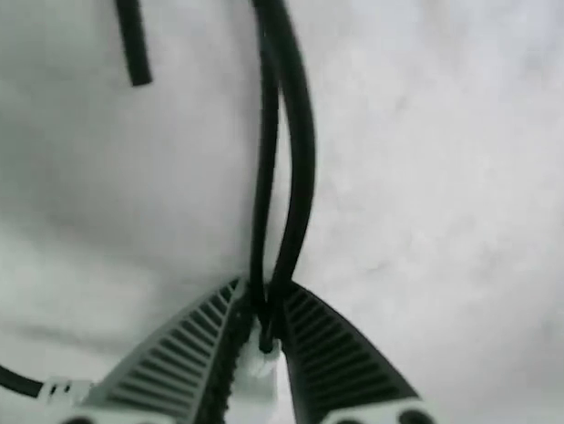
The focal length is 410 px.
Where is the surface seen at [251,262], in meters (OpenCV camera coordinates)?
(-0.010, 0.016, 0.131)

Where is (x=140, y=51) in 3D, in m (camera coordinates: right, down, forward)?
(-0.034, -0.038, 0.098)

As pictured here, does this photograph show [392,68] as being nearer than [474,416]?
Yes

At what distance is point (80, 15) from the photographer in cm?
9.3

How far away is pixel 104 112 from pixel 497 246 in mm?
120

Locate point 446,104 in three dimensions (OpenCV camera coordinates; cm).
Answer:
(4.1, -2.7, 10.2)

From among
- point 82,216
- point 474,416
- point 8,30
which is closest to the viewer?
point 8,30

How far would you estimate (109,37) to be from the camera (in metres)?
0.096

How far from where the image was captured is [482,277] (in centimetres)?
13.5

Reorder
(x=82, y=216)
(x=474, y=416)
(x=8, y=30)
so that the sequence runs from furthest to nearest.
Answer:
(x=474, y=416) > (x=82, y=216) > (x=8, y=30)

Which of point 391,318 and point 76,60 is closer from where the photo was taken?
point 76,60

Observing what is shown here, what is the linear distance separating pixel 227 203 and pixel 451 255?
0.072 metres

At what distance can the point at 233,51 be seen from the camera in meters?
0.097

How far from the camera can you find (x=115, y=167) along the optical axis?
11.6 cm

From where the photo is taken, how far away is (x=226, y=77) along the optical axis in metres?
0.101

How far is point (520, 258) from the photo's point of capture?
0.425ft

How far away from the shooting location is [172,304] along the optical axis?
14.9 centimetres

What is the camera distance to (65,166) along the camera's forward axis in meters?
0.117

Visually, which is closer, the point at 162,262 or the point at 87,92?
the point at 87,92

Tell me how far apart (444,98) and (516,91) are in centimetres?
1.7

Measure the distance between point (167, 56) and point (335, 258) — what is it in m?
0.077

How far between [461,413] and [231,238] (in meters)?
0.136

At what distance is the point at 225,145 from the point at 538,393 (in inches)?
6.50
